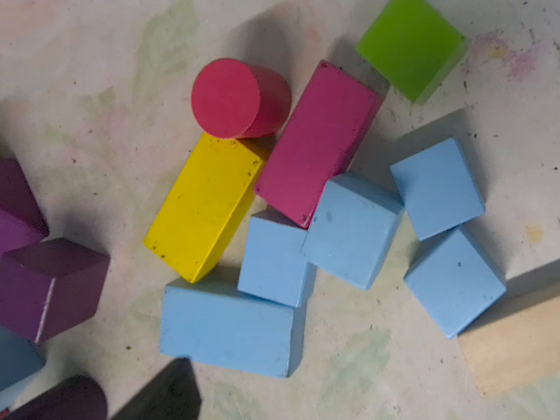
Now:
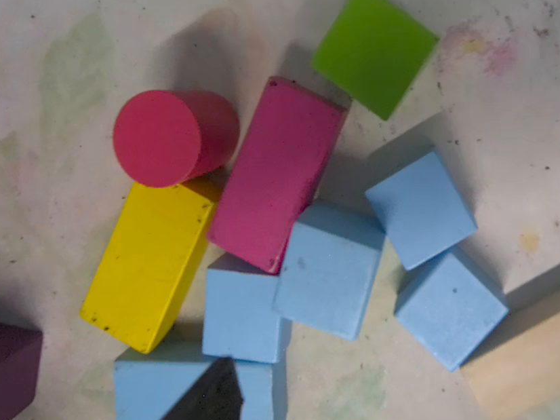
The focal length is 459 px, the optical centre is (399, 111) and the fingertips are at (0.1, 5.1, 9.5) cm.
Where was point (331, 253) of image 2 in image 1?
[355, 212]
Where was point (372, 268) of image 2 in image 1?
[389, 232]
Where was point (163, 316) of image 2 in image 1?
[209, 252]
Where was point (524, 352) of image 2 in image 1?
[517, 331]
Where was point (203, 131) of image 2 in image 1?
[262, 97]
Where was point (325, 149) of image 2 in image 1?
[361, 126]
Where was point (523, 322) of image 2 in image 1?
[519, 304]
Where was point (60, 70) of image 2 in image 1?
[155, 40]
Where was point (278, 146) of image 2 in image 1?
[322, 118]
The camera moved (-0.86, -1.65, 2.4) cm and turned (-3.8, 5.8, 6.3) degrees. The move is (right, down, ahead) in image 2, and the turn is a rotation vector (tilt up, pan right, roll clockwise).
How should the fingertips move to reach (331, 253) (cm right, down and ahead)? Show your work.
Match in image 1: (355, 212)
Lens distortion: small
With the camera's turn undone = (355, 212) rotated by (3.8, -5.8, -6.3) degrees = (318, 188)
Shift in y = 188 - 253 = -65 px
Pixels from centre = 188 - 111 = 77 px
Depth = (focal length * move down - pixels from centre * move ahead) / shift = (459 * (-1.65) - 77 * 2.4) / (-65) = (-757.35 - 184.8) / (-65) = -942.15 / (-65) = 14.5 cm
Right of the camera: about -2.1 cm
Down from the camera: about 4.2 cm
Offset = (right, down, depth) - fingertips = (-2.1, 4.2, 14.5) - (0.1, 5.1, 9.5) = (-2.2, -0.9, 5.0) cm
Between the fingers? no
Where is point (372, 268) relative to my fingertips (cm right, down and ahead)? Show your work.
Match in image 1: (389, 232)
Lens distortion: small
With the camera's turn undone = (389, 232) rotated by (3.8, -5.8, -6.3) degrees = (354, 204)
Shift in y = 204 - 268 = -64 px
Pixels from centre = 204 - 111 = 93 px
Depth = (focal length * move down - pixels from centre * move ahead) / shift = (459 * (-1.65) - 93 * 2.4) / (-64) = (-757.35 - 223.2) / (-64) = -980.55 / (-64) = 15.3 cm
Right of the camera: about -0.9 cm
Down from the camera: about 4.9 cm
Offset = (right, down, depth) - fingertips = (-0.9, 4.9, 15.3) - (0.1, 5.1, 9.5) = (-1.0, -0.2, 5.8) cm
Between the fingers? no
